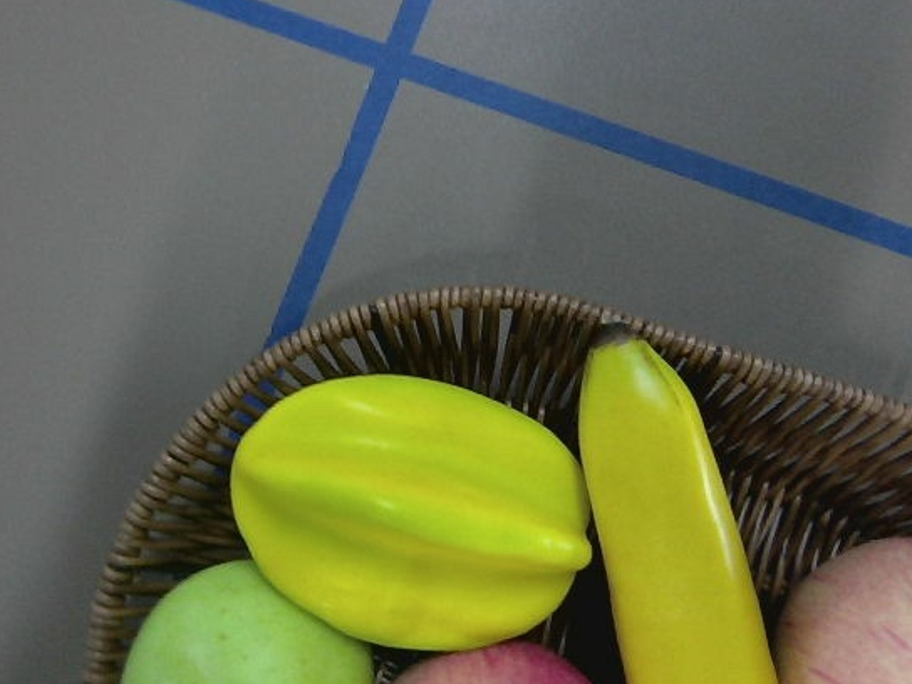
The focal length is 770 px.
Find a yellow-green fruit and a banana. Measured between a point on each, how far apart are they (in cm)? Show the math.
Yellow-green fruit: at (413, 508), depth ≈ 20.0 cm
Banana: at (689, 624), depth ≈ 20.5 cm
Gap across the image ≈ 8.0 cm
Depth gap = 20.5 − 20.0 = 0.5 cm
Total distance = √(gap across the image² + depth gap²) = √(8.0² + 0.5²) = 8.0 cm
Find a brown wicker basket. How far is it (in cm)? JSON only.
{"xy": [830, 465], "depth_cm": 24.9}
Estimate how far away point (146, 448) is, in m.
0.278
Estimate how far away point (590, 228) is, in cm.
27.9
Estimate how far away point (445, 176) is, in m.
0.281
